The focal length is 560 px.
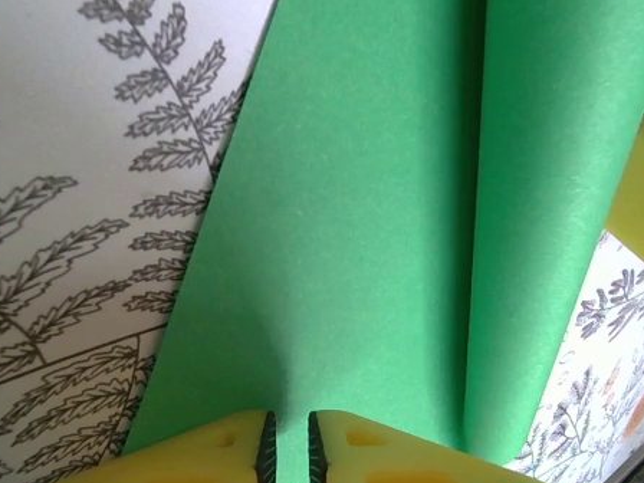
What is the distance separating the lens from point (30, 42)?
48 millimetres

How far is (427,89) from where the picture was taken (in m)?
0.08

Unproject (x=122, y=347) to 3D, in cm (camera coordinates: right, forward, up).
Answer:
(-2.5, 6.8, -1.3)

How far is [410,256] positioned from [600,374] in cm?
18.1

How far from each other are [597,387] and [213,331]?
21.9 cm

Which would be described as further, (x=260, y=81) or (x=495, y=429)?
(x=495, y=429)

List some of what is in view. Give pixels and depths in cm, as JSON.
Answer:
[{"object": "paper", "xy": [393, 171], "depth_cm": 8.7}]

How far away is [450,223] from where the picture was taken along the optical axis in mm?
101

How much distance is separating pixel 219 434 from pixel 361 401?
1.42 inches

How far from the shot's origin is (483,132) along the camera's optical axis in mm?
90

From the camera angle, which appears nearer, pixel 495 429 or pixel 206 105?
pixel 206 105

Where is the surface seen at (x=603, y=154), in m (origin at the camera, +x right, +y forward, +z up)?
(0.041, 0.084, 0.013)

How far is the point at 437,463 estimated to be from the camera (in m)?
0.07

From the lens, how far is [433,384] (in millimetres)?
121

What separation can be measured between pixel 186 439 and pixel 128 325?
0.068 ft

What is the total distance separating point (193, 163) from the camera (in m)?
0.07

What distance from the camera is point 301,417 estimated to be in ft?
0.32

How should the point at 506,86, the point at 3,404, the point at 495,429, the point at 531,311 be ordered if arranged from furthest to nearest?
1. the point at 495,429
2. the point at 531,311
3. the point at 506,86
4. the point at 3,404
